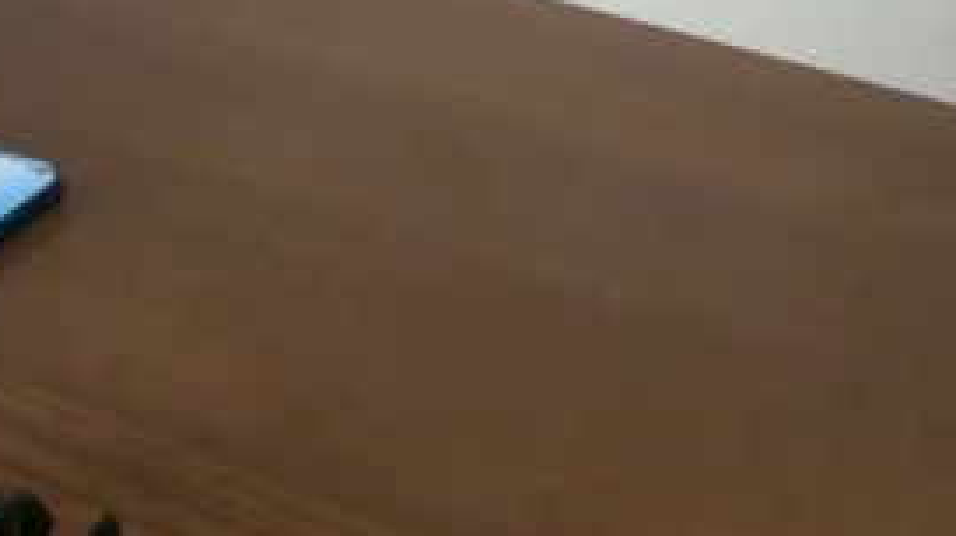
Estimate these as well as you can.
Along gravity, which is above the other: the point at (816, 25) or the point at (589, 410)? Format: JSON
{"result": "point at (816, 25)"}
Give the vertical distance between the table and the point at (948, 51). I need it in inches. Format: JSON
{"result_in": 1.1}
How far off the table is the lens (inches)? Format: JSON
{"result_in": 9.8}
